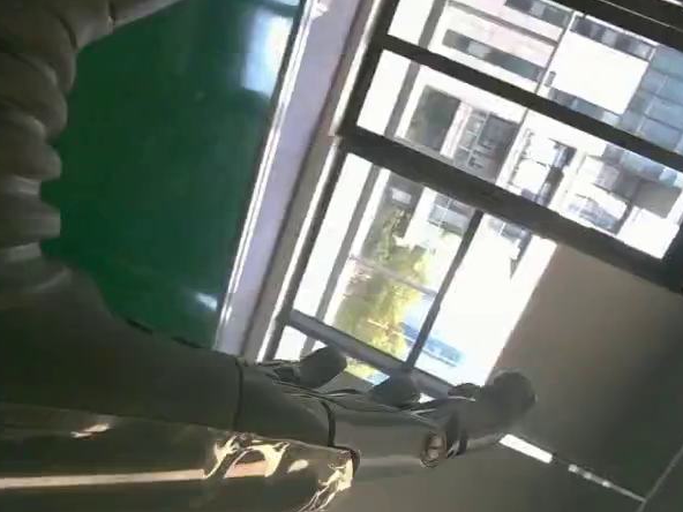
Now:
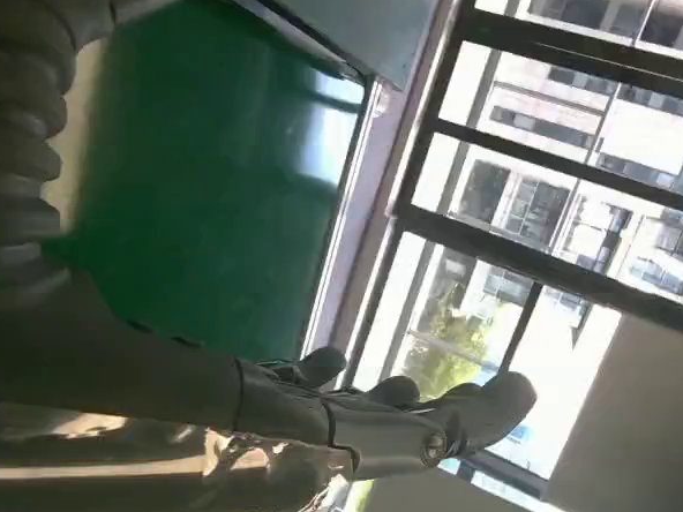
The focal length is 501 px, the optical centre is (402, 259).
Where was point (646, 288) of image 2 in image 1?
[583, 224]
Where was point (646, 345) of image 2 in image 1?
[577, 275]
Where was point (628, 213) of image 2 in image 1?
[572, 151]
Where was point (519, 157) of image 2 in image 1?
[470, 83]
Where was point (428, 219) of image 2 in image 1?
[375, 143]
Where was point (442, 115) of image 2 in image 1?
[392, 31]
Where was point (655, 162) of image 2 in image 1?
[602, 100]
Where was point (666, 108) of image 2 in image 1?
[617, 46]
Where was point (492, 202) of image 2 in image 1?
[441, 131]
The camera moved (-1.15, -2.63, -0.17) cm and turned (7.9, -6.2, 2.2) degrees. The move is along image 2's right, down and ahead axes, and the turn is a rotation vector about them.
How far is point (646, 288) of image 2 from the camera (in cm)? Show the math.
In image 1: (583, 224)
Lens distortion: small
Without the rotation = (583, 224) rotated by (-7.9, 6.2, -2.2) degrees = (647, 285)
Disparity in y = 285 − 288 = -3 px, too small to triangulate
Depth ≈ 264.9 cm
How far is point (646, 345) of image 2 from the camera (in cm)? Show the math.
In image 1: (577, 275)
Lens distortion: small
Without the rotation = (577, 275) rotated by (-7.9, 6.2, -2.2) degrees = (645, 339)
Disparity in y = 339 − 345 = -6 px, too small to triangulate
Depth ≈ 258.6 cm
